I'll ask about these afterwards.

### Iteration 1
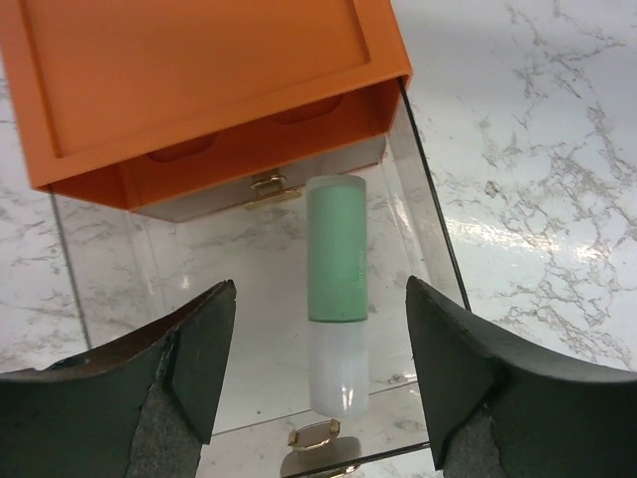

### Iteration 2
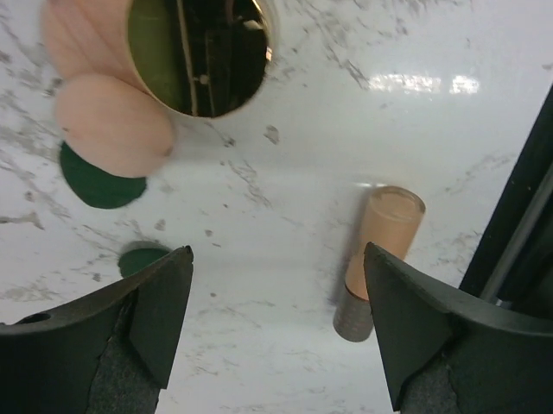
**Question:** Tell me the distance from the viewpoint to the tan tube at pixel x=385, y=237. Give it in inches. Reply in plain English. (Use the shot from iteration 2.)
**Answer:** From where the picture was taken, the tan tube at pixel x=385, y=237 is about 7.6 in away.


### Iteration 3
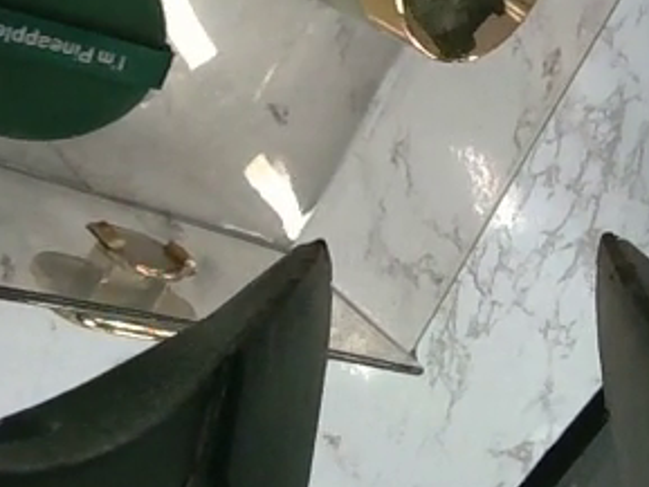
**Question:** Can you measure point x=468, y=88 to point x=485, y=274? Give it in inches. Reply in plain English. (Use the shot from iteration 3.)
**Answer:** The real-world distance between point x=468, y=88 and point x=485, y=274 is approximately 3.7 in.

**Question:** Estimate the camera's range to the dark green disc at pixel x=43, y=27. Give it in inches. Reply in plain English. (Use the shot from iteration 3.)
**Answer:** The dark green disc at pixel x=43, y=27 has a depth from the camera of 7.8 in.

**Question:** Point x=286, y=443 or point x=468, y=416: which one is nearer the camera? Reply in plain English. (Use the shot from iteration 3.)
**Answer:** Of point x=286, y=443 and point x=468, y=416, nearest the camera position is point x=286, y=443.

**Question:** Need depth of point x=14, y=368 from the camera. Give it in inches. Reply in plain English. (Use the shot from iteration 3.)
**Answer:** In camera coordinates, point x=14, y=368 has a depth of 10.0 in.

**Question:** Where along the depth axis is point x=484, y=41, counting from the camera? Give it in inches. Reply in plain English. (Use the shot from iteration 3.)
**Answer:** The z-distance from the camera to point x=484, y=41 is 8.9 in.

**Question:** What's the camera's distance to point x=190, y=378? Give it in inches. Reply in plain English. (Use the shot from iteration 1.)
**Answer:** Point x=190, y=378 sits 4.0 in from the camera.

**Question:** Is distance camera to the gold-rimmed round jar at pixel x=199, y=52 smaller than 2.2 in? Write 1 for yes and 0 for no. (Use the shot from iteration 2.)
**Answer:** 0

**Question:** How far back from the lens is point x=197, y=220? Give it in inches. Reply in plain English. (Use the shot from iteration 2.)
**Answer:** In camera coordinates, point x=197, y=220 has a depth of 9.1 in.

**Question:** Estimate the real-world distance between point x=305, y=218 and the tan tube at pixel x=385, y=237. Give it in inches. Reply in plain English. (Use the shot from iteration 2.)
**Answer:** Measured point to point, point x=305, y=218 and the tan tube at pixel x=385, y=237 are 2.1 in apart.

